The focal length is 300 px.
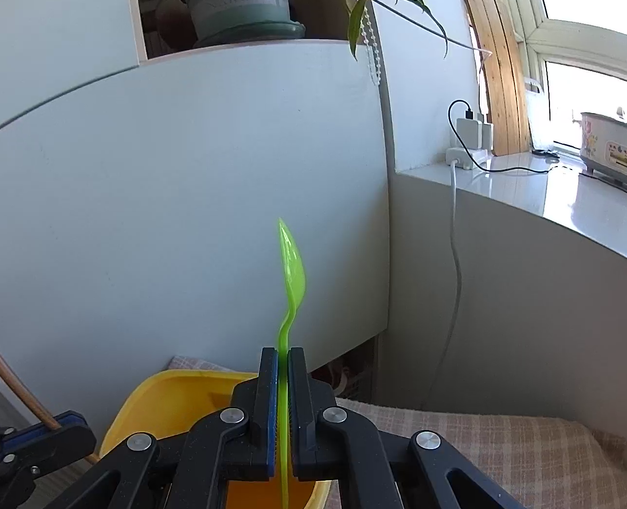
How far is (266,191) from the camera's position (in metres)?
0.35

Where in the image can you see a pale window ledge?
[580, 198]

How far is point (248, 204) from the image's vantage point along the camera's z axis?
1.136ft

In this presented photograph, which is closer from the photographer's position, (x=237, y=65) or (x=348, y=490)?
(x=348, y=490)

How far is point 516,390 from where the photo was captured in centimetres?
32.4

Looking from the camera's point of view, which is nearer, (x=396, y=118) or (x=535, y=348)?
(x=535, y=348)

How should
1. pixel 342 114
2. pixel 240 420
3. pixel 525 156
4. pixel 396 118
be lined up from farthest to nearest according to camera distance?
1. pixel 525 156
2. pixel 396 118
3. pixel 342 114
4. pixel 240 420

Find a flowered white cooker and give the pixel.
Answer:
(620, 150)

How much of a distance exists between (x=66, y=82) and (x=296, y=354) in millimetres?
326

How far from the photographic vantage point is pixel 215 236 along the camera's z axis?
1.104ft

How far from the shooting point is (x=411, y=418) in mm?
275

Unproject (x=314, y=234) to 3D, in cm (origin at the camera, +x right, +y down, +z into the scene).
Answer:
(0.1, -2.7, 41.2)

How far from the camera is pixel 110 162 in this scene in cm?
24.3

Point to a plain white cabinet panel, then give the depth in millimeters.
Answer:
(141,198), 275 millimeters

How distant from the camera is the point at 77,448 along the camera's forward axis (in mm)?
85

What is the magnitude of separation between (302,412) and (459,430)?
0.893ft

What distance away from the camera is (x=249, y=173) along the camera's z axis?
33.3cm

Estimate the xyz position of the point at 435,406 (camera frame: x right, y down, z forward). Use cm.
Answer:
(24.4, 28.7, 49.5)

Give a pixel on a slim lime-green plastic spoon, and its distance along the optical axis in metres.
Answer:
(291, 272), 0.114 metres

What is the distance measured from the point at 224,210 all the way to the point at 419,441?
31.5 centimetres

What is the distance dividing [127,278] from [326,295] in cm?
29.2
